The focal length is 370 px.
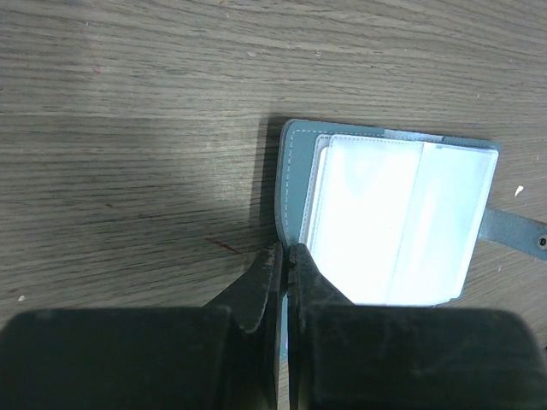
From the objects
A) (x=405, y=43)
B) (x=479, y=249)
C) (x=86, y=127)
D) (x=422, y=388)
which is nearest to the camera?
(x=422, y=388)

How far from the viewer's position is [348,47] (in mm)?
146

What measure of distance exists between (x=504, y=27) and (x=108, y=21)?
0.653 ft

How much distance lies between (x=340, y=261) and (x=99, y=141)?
0.11 meters

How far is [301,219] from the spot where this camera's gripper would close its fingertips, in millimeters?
15

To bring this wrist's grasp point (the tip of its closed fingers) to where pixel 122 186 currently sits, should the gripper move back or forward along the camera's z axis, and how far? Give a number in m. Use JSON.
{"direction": "back", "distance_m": 0.031}

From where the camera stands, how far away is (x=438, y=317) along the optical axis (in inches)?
1.31

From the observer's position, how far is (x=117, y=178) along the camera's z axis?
0.12 metres

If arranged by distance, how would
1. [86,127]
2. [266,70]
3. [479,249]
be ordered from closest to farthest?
1. [86,127]
2. [266,70]
3. [479,249]

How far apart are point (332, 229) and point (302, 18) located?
0.08m

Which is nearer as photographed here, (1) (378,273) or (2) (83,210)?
(2) (83,210)

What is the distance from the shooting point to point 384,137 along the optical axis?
162 mm

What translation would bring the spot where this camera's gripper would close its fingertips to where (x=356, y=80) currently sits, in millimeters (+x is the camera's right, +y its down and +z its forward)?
(31, -71, 4)

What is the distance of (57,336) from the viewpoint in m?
0.03

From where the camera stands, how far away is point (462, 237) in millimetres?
213

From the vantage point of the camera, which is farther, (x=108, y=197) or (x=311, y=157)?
(x=311, y=157)

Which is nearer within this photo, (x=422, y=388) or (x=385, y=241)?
(x=422, y=388)

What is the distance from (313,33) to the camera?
0.449ft

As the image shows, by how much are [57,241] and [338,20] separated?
125 mm

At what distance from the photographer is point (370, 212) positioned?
0.17 meters

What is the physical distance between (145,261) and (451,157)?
156 mm

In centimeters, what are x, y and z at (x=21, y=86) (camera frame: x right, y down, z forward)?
(-6.6, -3.1, 9.8)

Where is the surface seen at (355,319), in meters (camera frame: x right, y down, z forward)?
(0.008, 0.010, 0.033)

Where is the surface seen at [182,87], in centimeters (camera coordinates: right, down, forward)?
(-2.9, -3.7, 11.9)

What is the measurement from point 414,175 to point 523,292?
0.735 feet

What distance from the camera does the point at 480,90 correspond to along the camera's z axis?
0.20m

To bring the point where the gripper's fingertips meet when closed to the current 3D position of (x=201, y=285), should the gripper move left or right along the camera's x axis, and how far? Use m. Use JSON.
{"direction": "left", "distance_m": 0.032}
